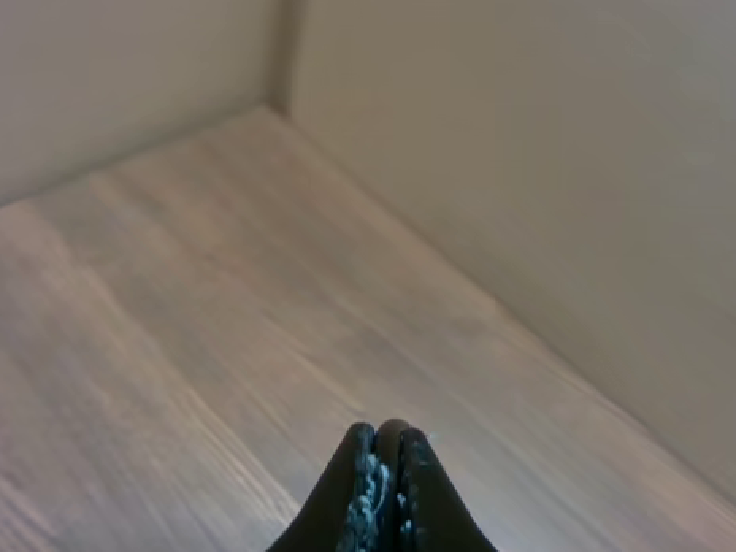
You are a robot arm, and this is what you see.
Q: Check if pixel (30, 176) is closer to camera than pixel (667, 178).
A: no
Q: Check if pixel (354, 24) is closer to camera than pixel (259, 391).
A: no
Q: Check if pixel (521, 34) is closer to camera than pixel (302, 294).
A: yes
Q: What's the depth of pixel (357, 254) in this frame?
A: The camera is 711 mm from pixel (357, 254).
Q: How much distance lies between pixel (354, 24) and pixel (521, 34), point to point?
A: Close to 234 mm.
